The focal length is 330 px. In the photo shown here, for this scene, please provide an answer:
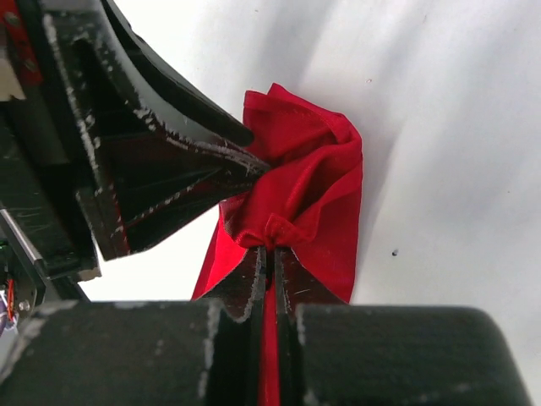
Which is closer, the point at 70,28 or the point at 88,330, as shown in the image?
the point at 88,330

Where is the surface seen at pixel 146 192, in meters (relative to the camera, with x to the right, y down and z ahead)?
(-0.048, -0.003, 0.127)

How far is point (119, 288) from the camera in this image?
31.2 cm

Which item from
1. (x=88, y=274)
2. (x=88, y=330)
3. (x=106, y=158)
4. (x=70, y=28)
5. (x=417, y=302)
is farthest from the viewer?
(x=417, y=302)

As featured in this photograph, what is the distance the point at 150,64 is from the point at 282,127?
7.6cm

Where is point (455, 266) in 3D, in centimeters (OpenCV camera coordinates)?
(8.7, 3.2, 15.4)

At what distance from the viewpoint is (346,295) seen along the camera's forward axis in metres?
0.177

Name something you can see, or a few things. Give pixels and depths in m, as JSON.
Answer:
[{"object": "napkin", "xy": [317, 181], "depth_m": 0.157}]

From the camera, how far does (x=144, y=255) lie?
0.288 m

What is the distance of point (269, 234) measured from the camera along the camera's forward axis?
5.11 inches

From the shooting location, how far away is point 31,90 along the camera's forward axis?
85 millimetres

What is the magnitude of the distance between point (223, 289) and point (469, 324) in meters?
0.063

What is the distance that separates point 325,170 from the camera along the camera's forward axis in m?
0.159

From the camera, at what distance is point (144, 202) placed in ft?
0.418

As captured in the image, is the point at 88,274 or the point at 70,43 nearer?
the point at 70,43

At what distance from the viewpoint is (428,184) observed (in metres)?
0.160

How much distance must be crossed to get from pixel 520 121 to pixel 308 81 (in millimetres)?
108
